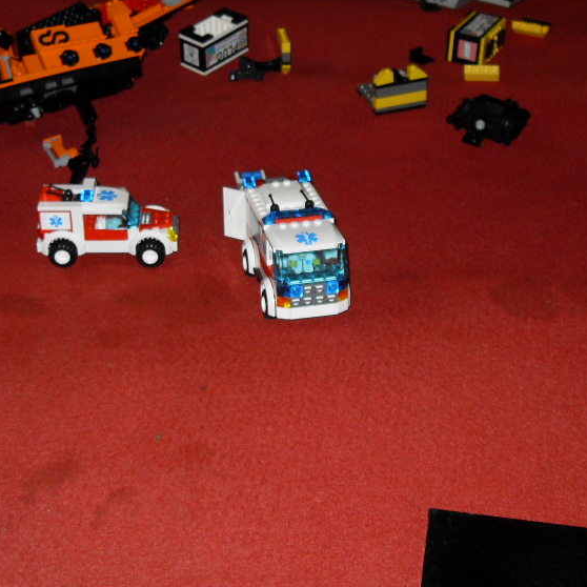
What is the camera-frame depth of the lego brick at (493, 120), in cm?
102.2
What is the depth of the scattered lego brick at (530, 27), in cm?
121.5
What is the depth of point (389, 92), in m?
1.056
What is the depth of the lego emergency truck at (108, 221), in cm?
84.3
